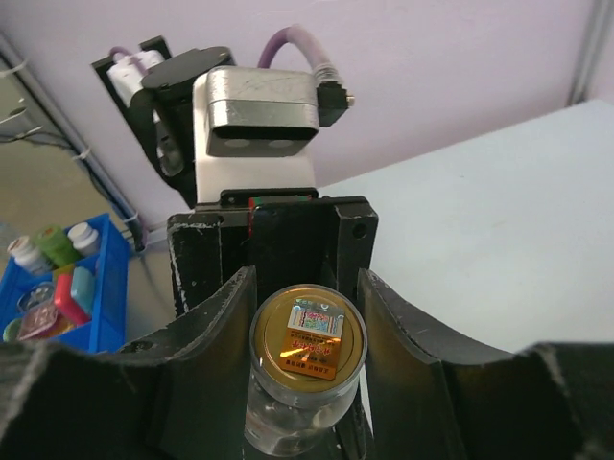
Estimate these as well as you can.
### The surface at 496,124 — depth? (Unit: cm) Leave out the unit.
85.9

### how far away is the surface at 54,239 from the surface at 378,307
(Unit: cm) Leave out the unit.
76.8

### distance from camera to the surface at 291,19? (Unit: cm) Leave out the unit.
62.4

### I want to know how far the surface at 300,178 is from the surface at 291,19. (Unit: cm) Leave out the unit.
53.9

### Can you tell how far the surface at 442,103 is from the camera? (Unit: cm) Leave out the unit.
79.3

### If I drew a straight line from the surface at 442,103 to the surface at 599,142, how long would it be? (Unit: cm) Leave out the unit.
30.4

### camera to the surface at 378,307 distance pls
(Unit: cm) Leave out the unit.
11.2

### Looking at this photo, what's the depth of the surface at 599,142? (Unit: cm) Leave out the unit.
71.5

